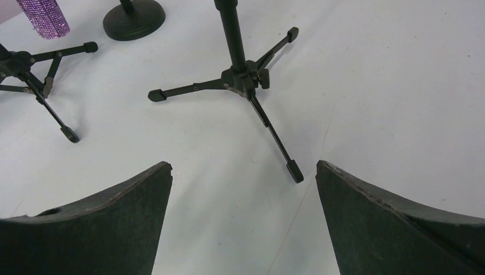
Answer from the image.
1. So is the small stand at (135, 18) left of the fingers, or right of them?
left
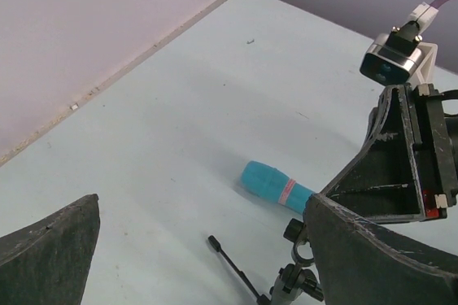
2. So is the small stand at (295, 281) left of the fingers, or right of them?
right
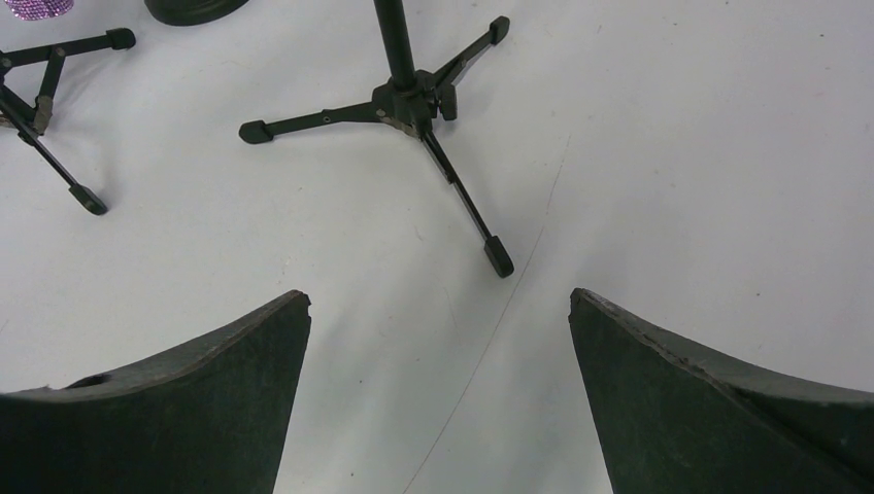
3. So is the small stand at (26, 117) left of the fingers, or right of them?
left
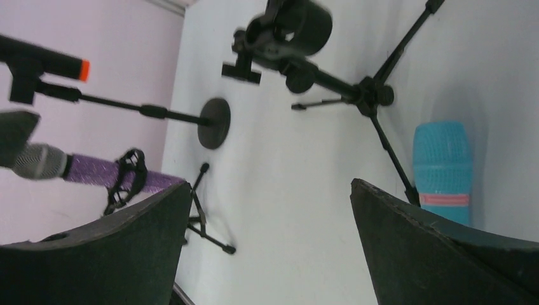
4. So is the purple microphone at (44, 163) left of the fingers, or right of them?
left
